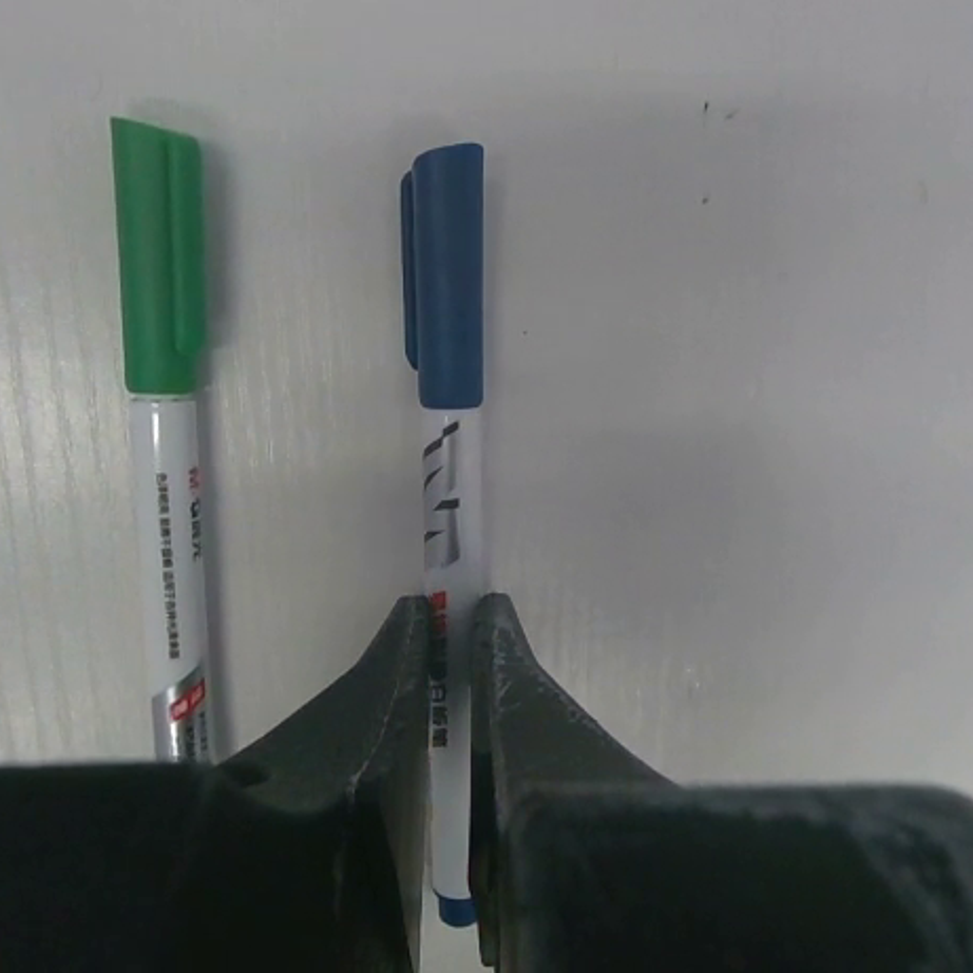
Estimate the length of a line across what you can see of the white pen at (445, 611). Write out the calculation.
Actual size ≈ 14.0 cm
Opposite edges: (441, 148), (449, 923)
Size in pixels = √((449 - 441)² + (923 - 148)²) = 775 px
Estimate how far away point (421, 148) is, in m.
0.138
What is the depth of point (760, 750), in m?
0.176
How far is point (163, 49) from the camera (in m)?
0.126
